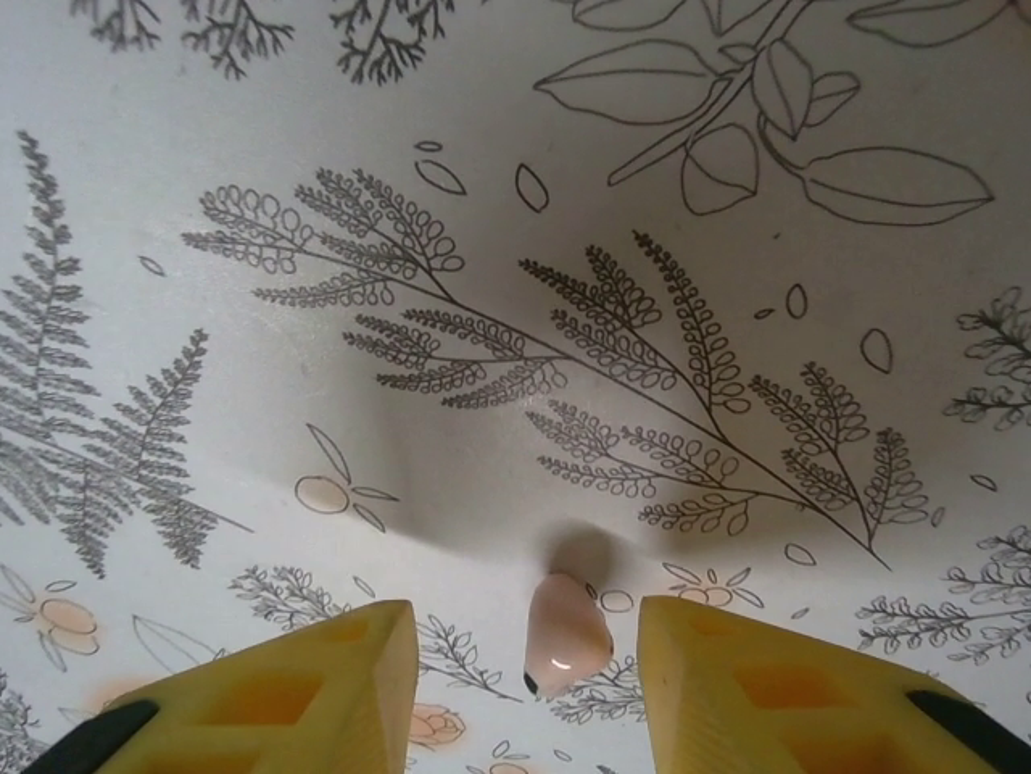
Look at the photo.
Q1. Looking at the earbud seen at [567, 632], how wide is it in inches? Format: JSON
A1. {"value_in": 0.5}

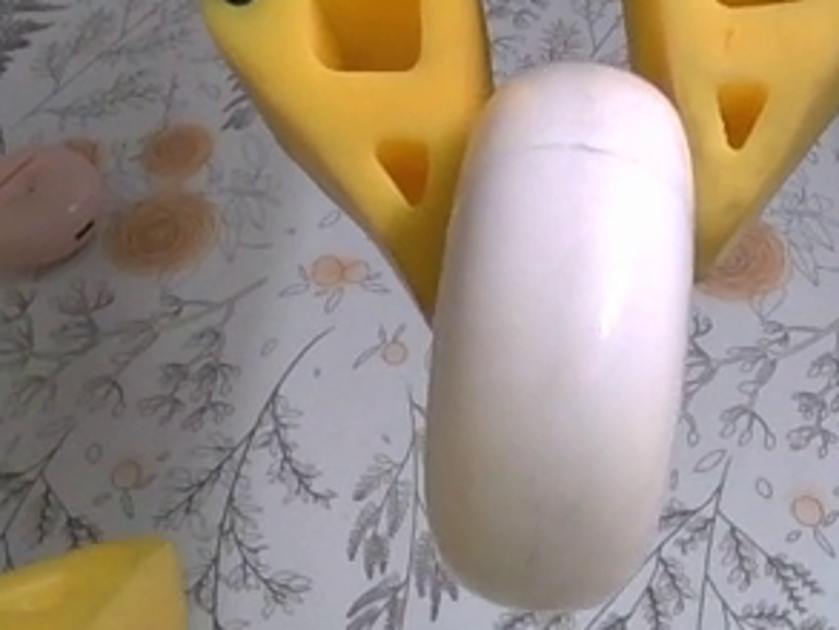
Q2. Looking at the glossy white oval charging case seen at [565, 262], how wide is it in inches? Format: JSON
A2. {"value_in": 0.8}

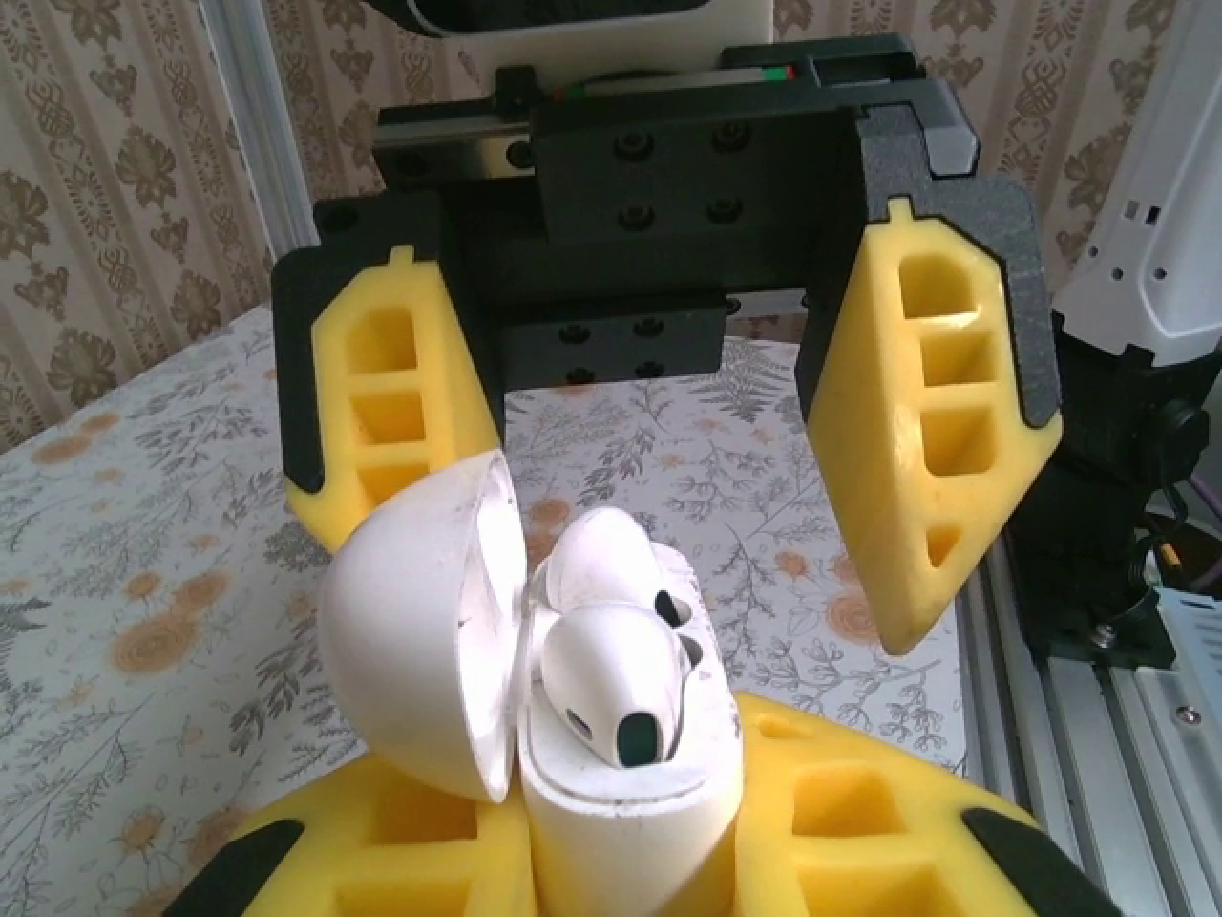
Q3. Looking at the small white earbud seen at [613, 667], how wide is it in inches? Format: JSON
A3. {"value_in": 0.5}

